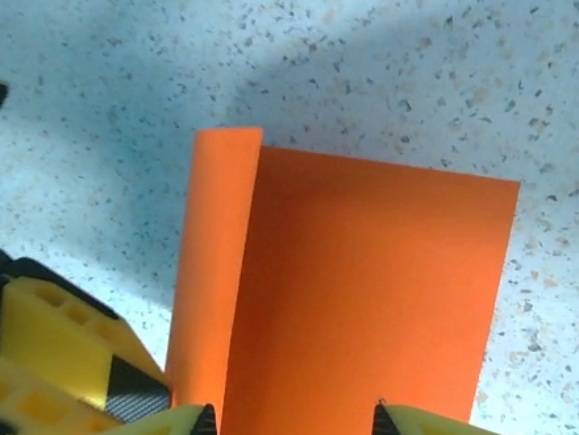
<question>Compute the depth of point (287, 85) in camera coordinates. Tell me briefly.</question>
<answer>Looks like 19 cm.</answer>
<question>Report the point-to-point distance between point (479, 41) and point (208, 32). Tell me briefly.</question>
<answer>~11 cm</answer>
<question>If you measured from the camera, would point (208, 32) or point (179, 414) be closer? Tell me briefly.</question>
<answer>Going with point (179, 414).</answer>
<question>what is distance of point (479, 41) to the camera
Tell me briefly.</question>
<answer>Roughly 15 cm from the viewpoint.</answer>
